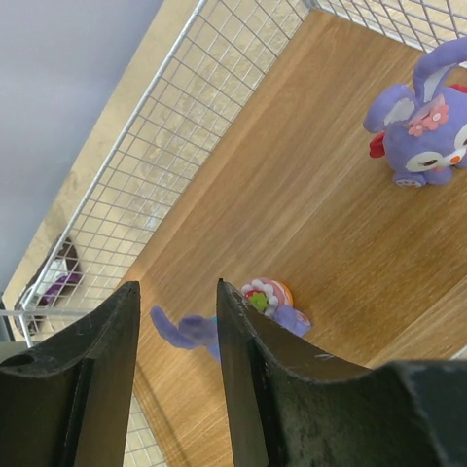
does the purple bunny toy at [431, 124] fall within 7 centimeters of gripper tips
no

